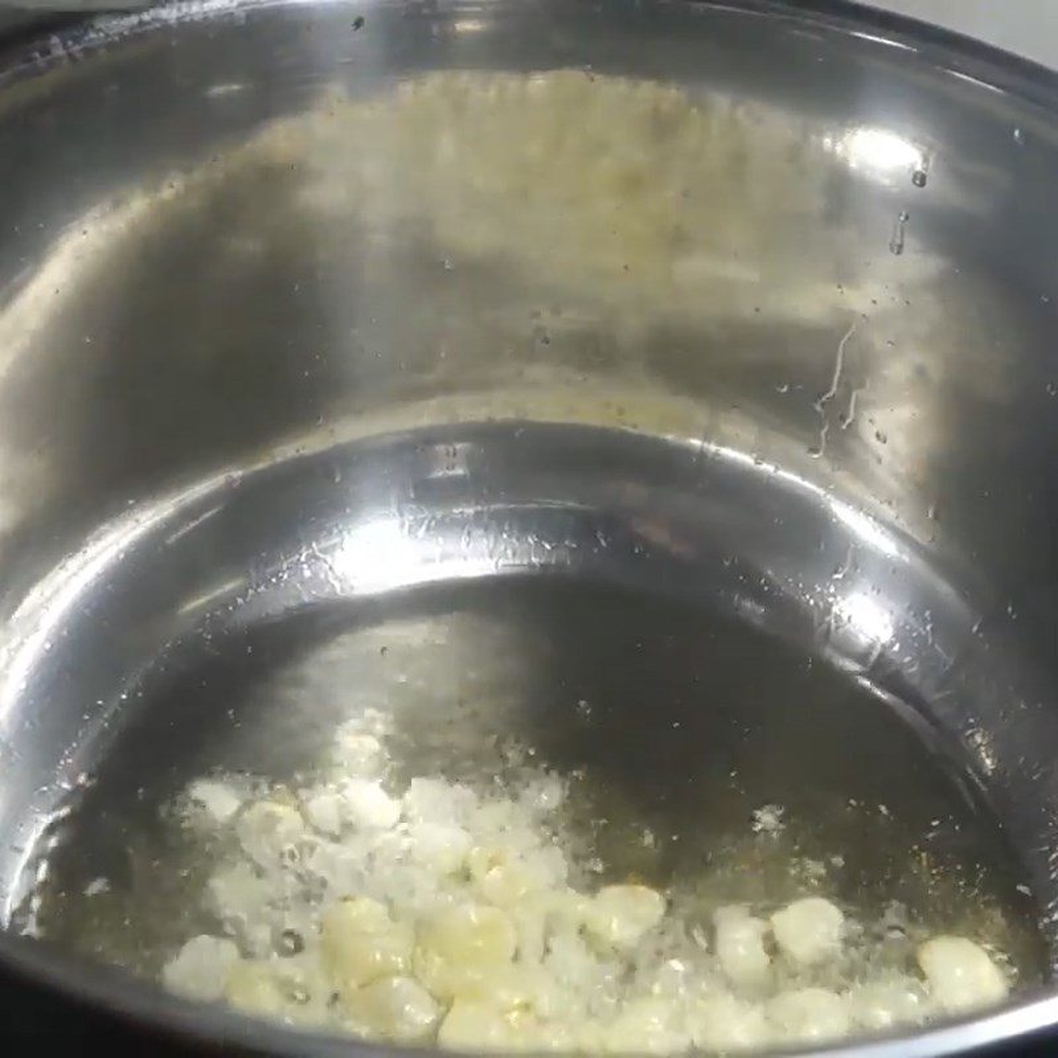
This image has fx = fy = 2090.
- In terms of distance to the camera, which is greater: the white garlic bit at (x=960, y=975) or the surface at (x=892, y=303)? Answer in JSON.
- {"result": "surface at (x=892, y=303)"}
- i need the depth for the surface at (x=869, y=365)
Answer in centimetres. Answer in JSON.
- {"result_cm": 37.2}
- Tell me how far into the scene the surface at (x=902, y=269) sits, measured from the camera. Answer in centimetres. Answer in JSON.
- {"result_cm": 35.9}
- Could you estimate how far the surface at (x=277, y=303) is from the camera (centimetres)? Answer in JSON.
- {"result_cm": 37.1}
